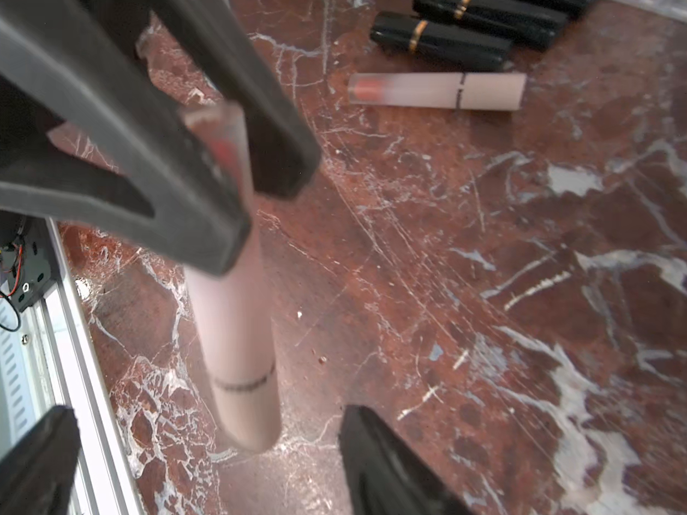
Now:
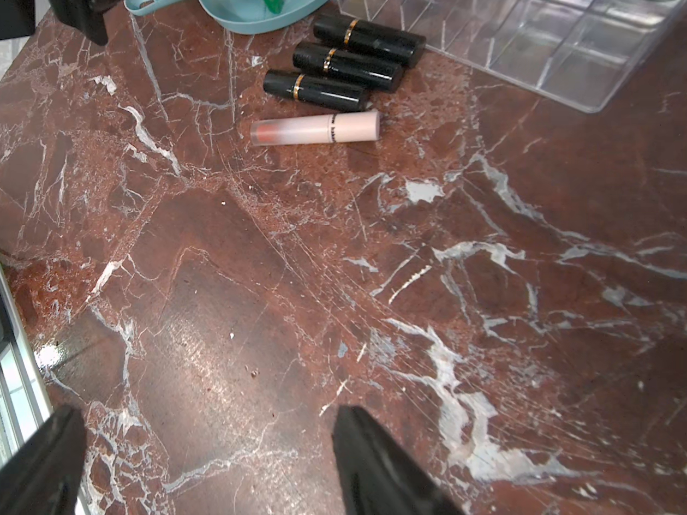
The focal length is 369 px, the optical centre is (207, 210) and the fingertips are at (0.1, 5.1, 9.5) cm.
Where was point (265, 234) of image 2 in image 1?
[351, 207]
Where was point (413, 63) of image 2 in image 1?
[583, 15]
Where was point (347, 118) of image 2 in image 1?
[481, 79]
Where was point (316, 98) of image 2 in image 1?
[439, 51]
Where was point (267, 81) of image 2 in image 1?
[377, 25]
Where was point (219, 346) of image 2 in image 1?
[284, 323]
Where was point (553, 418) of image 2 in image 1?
out of view
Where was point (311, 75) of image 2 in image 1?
[436, 21]
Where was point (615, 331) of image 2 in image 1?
out of view
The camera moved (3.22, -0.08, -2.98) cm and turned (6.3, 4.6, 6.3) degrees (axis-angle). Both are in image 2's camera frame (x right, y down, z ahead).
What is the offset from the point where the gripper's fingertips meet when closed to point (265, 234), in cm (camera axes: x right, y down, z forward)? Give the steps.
Same point in image 1: (351, 207)
Lens distortion: small
Corrected for the turn = (351, 207) rotated by (-6.3, -4.6, -6.3) degrees = (319, 233)
Shift in x = 319 - 265 = 54 px
Pixels from centre = 319 - 207 = 112 px
Depth = (focal length * move right - pixels from centre * move ahead) / shift = (369 * 3.22 - 112 * (-2.98)) / 54 = (1188.18 - (-333.76)) / 54 = 1521.94 / 54 = 28.2 cm
Right of the camera = (x - centre x) * depth / focal length = (265 - 207) * 28.2 / 369 = 4.4 cm
Down from the camera = (y - centre y) * depth / focal length = (234 - 210) * 28.2 / 369 = 1.8 cm
Offset = (right, down, depth) - fingertips = (4.4, 1.8, 28.2) - (0.1, 5.1, 9.5) = (4.3, -3.3, 18.7) cm
Between the fingers? no
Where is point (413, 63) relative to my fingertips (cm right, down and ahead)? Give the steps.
Same point in image 1: (583, 15)
Lens distortion: small
Corrected for the turn = (583, 15) rotated by (-6.3, -4.6, -6.3) degrees = (492, 42)
Shift in x = 492 - 413 = 79 px
Pixels from centre = 492 - 207 = 285 px
Depth = (focal length * move right - pixels from centre * move ahead) / shift = (369 * 3.22 - 285 * (-2.98)) / 79 = (1188.18 - (-849.3)) / 79 = 2037.48 / 79 = 25.8 cm
Right of the camera ≈ 14.5 cm
Down from the camera ≈ -9.6 cm
Offset = (right, down, depth) - fingertips = (14.5, -9.6, 25.8) - (0.1, 5.1, 9.5) = (14.4, -14.7, 16.3) cm
Between the fingers? no
